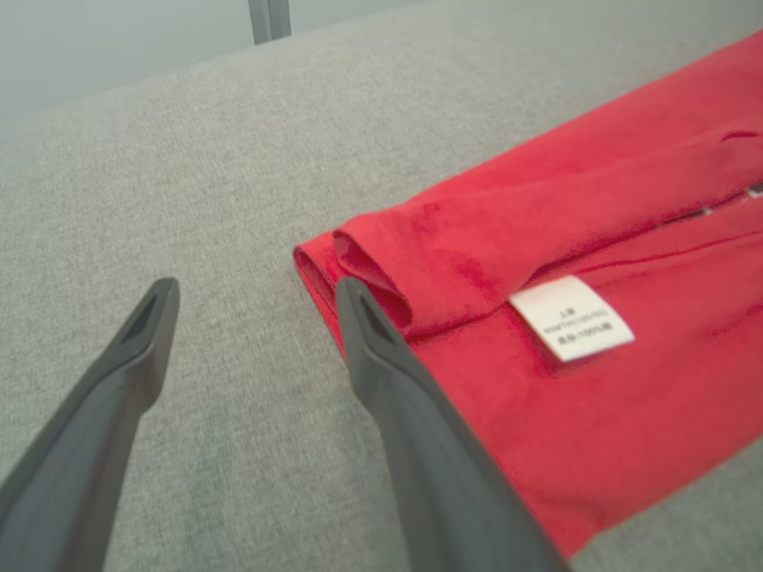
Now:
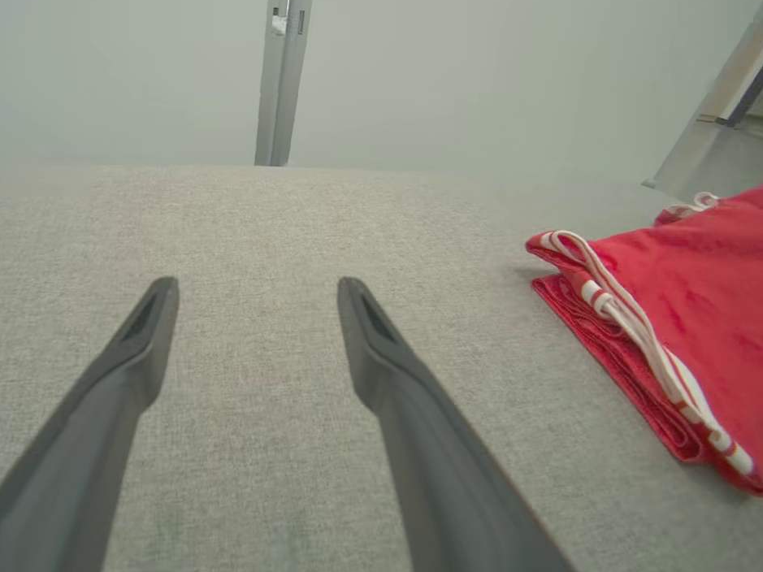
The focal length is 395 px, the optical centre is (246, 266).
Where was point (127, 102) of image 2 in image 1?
[100, 20]
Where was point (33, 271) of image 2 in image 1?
[86, 222]
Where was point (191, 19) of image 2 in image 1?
out of view
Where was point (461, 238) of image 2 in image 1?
[555, 47]
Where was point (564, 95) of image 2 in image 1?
out of view
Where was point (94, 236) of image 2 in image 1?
[133, 165]
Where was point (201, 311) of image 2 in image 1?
[291, 211]
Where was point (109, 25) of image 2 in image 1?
out of view
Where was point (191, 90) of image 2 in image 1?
out of view
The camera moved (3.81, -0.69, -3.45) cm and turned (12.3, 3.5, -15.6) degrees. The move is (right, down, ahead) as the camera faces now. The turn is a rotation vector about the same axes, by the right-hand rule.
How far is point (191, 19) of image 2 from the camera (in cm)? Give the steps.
In image 1: out of view, so can't triangulate
Depth by eye ≈ 60.3 cm
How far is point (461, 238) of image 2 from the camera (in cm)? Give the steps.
In image 1: (555, 47)
Lens distortion: too large to triangulate
Depth by eye ≈ 32.2 cm
